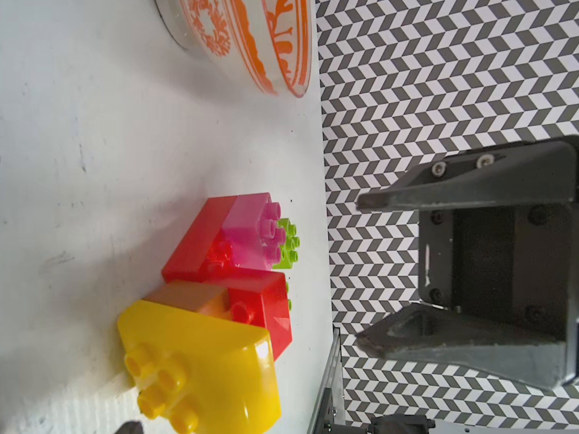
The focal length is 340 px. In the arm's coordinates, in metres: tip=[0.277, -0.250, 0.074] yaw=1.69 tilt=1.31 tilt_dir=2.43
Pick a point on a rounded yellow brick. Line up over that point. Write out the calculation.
Rounded yellow brick: at (201, 373)
Where the gripper would land: (82, 412)
Error right in the image ≈ 0.004 m
Error up in the image ≈ 0.013 m
Image right, in the arm's axes = (cos(yaw), sin(yaw)) = (cos(1.69), sin(1.69)) = (-0.119, 0.993)
Image up, in the arm's axes = (-sin(yaw), cos(yaw)) = (-0.993, -0.119)
Move = error right · image right + error up · image up = 0.004 · (-0.119, 0.993) + 0.013 · (-0.993, -0.119) = (-0.013, 0.002) m
Goal = tip + move = (0.277, -0.250) + (-0.013, 0.002) = (0.264, -0.248) m
Distance to move = √((-0.013)² + 0.002²) = 0.013 m
Already lined up (within 0.02 m)? 0.013 < 0.02, so yes
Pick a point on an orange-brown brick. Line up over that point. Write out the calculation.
Orange-brown brick: at (190, 299)
Where the gripper would land: (82, 412)
Error right in the image ≈ 0.023 m
Error up in the image ≈ 0.035 m
Image right, in the arm's axes = (cos(yaw), sin(yaw)) = (cos(1.69), sin(1.69)) = (-0.119, 0.993)
Image up, in the arm's axes = (-sin(yaw), cos(yaw)) = (-0.993, -0.119)
Move = error right · image right + error up · image up = 0.023 · (-0.119, 0.993) + 0.035 · (-0.993, -0.119) = (-0.037, 0.019) m
Goal = tip + move = (0.277, -0.250) + (-0.037, 0.019) = (0.240, -0.231) m
Distance to move = √((-0.037)² + 0.019²) = 0.042 m
Already lined up (within 0.02 m)? 0.042 ≥ 0.02, so no
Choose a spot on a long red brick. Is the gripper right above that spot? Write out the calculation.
Long red brick: at (196, 240)
Where the gripper would land: (82, 412)
Error right in the image ≈ 0.052 m
Error up in the image ≈ 0.065 m
Image right, in the arm's axes = (cos(yaw), sin(yaw)) = (cos(1.69), sin(1.69)) = (-0.119, 0.993)
Image up, in the arm's axes = (-sin(yaw), cos(yaw)) = (-0.993, -0.119)
Move = error right · image right + error up · image up = 0.052 · (-0.119, 0.993) + 0.065 · (-0.993, -0.119) = (-0.071, 0.044) m
Goal = tip + move = (0.277, -0.250) + (-0.071, 0.044) = (0.206, -0.206) m
Distance to move = √((-0.071)² + 0.044²) = 0.084 m
Lined up (within 0.02 m)? 0.084 ≥ 0.02, so no
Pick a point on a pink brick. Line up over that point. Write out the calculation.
Pink brick: at (253, 231)
Where the gripper would land: (82, 412)
Error right in the image ≈ 0.060 m
Error up in the image ≈ 0.069 m
Image right, in the arm's axes = (cos(yaw), sin(yaw)) = (cos(1.69), sin(1.69)) = (-0.119, 0.993)
Image up, in the arm's axes = (-sin(yaw), cos(yaw)) = (-0.993, -0.119)
Move = error right · image right + error up · image up = 0.060 · (-0.119, 0.993) + 0.069 · (-0.993, -0.119) = (-0.076, 0.051) m
Goal = tip + move = (0.277, -0.250) + (-0.076, 0.051) = (0.201, -0.199) m
Distance to move = √((-0.076)² + 0.051²) = 0.092 m
Already lined up (within 0.02 m)? 0.092 ≥ 0.02, so no
